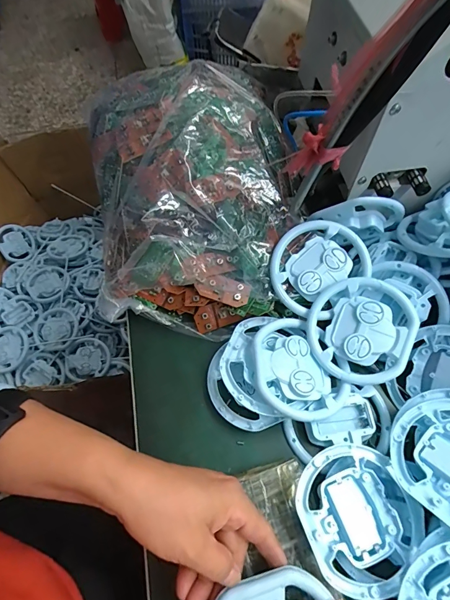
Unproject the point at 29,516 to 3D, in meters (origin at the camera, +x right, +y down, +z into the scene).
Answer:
(-0.211, 0.234, 0.385)

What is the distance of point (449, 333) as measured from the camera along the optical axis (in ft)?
1.101

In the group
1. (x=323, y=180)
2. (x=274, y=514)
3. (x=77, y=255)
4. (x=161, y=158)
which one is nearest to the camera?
(x=274, y=514)

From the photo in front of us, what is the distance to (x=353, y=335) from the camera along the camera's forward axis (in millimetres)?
352

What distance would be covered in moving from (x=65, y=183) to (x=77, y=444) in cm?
98.0

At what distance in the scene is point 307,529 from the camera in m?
0.283

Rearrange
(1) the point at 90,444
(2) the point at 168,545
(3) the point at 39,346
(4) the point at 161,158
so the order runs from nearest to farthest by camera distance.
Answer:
1. (2) the point at 168,545
2. (1) the point at 90,444
3. (4) the point at 161,158
4. (3) the point at 39,346

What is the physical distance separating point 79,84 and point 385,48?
2.012 metres

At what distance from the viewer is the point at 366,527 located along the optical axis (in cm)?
29.3

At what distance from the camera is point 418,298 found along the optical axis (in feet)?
1.165

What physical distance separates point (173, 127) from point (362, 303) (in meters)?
0.275

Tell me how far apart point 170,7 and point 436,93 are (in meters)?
1.981

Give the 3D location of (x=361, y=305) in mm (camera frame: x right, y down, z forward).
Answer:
(136, 5, 355)

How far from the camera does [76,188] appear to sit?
1072 millimetres

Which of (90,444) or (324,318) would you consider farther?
(324,318)

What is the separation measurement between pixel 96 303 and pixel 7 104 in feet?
4.246

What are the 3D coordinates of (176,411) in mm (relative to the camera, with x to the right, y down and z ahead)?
(-49, 113, 361)

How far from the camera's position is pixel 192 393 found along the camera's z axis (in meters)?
0.368

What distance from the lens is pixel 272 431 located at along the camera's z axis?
352 millimetres

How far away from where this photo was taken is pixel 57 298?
0.861 m

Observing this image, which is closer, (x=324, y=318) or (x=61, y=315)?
(x=324, y=318)

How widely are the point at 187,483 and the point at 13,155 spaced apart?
970 mm

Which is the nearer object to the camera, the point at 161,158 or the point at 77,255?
the point at 161,158
